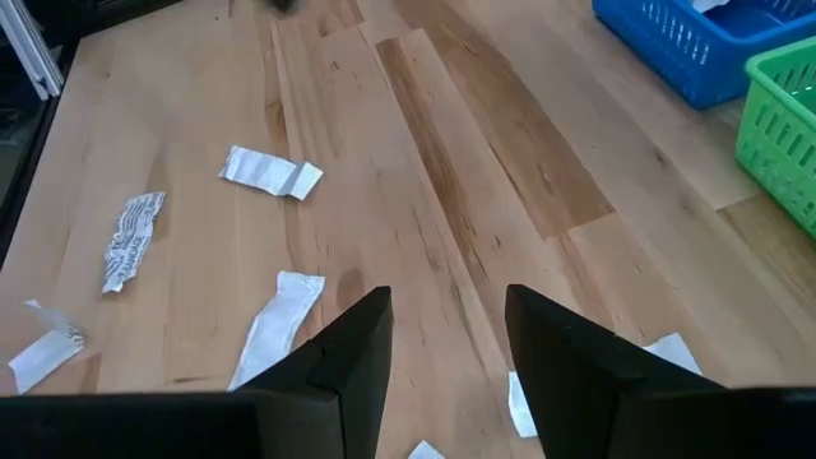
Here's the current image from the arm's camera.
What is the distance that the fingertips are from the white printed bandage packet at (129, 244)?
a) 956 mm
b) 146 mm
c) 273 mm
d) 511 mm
c
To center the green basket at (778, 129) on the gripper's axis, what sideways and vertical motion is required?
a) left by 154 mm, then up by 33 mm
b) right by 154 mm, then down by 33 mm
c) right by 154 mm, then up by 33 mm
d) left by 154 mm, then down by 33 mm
c
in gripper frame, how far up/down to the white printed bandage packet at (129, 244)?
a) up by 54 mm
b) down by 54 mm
b
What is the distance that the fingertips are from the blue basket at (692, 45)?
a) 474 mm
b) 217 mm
b
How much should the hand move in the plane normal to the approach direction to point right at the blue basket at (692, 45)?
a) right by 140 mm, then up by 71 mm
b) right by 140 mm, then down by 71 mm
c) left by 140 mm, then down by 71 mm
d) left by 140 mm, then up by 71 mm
a
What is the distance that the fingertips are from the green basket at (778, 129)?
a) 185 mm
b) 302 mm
a
